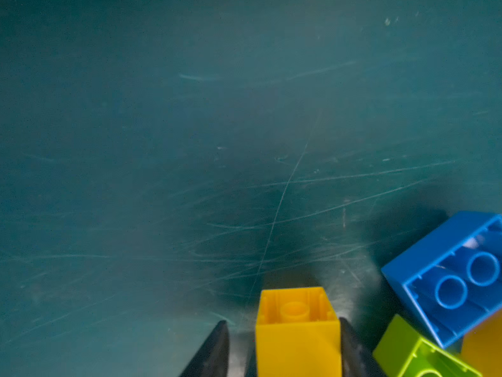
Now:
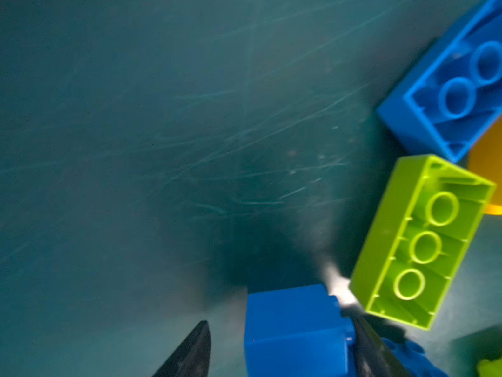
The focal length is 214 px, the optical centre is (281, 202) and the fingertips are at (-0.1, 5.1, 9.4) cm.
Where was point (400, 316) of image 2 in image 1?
out of view
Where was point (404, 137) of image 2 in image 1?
[401, 299]
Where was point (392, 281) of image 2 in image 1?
out of view
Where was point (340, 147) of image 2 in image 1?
[345, 289]
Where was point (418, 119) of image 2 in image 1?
[412, 304]
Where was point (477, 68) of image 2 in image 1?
[471, 271]
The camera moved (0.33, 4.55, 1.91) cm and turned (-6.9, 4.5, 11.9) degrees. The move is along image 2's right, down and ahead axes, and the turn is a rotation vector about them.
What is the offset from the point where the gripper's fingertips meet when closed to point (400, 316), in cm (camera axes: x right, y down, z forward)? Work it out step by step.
Match in image 1: out of view, so can't triangulate
Estimated depth ≈ 9.4 cm
Right of the camera ≈ 5.2 cm
Down from the camera ≈ 4.7 cm
Offset = (right, down, depth) - fingertips = (5.2, 4.7, 9.4) - (-0.1, 5.1, 9.4) = (5.3, -0.4, 0.0) cm
Between the fingers? no
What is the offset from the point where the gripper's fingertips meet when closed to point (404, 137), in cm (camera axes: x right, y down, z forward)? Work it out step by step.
Match in image 1: (401, 299)
Lens distortion: small, but non-square pixels can throw off triangulation
Estimated depth ≈ 9.2 cm
Right of the camera ≈ 5.3 cm
Down from the camera ≈ -2.6 cm
Offset = (right, down, depth) - fingertips = (5.3, -2.6, 9.2) - (-0.1, 5.1, 9.4) = (5.4, -7.7, -0.2) cm
Between the fingers? no
